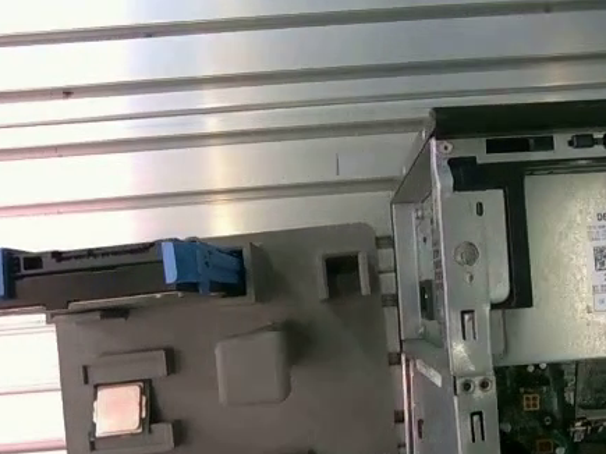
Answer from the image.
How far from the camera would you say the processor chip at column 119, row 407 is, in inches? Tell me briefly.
In camera coordinates, the processor chip at column 119, row 407 has a depth of 14.0 inches.

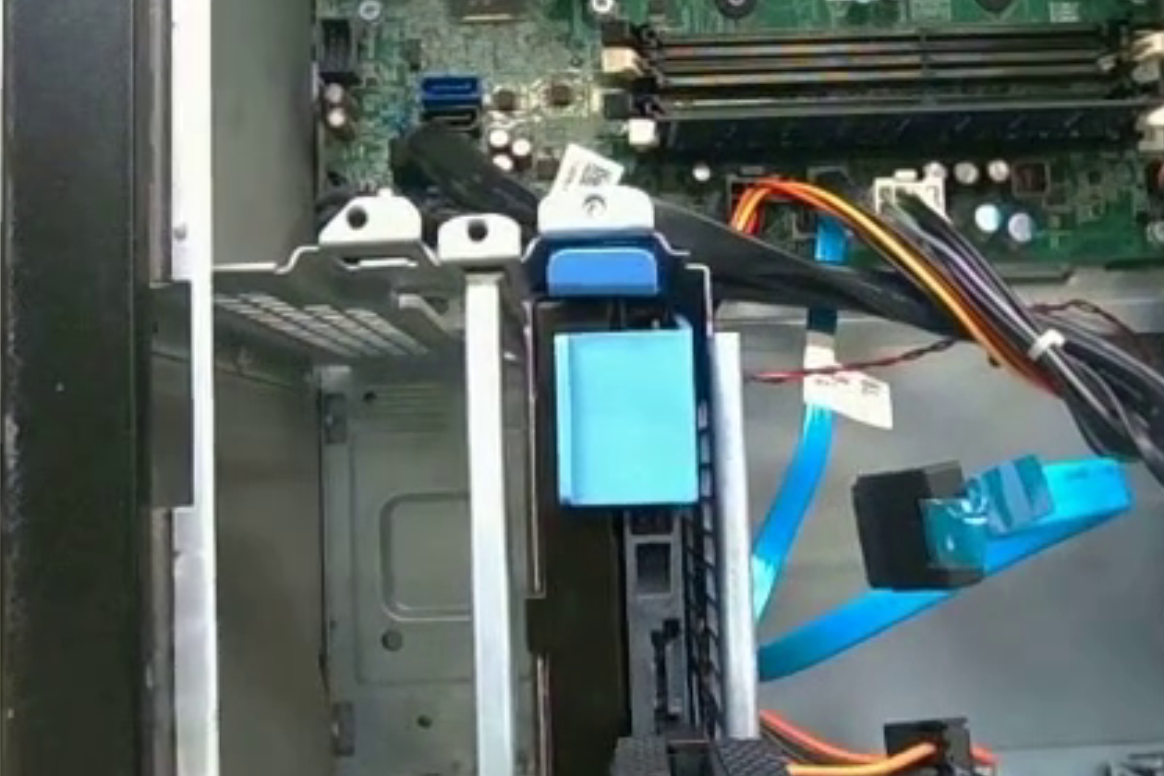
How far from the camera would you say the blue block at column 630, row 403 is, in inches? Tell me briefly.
In camera coordinates, the blue block at column 630, row 403 has a depth of 6.5 inches.

